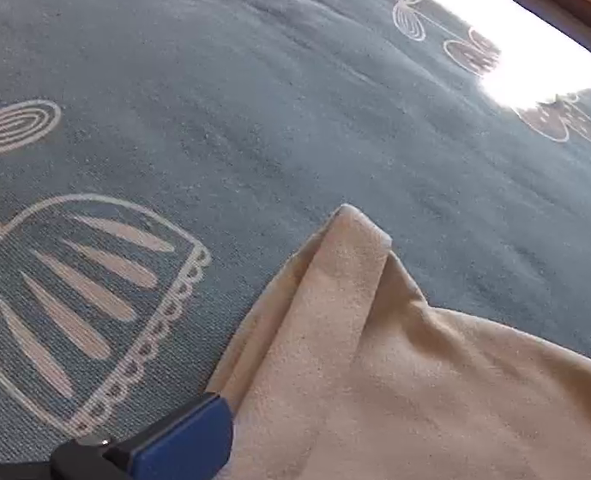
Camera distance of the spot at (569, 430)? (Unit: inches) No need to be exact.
The spot at (569, 430) sits 10 in from the camera.
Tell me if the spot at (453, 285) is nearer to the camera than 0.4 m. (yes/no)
Yes.
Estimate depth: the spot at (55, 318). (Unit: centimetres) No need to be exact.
The spot at (55, 318) is at a depth of 21 cm.
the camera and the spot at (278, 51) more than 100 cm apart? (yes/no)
No.
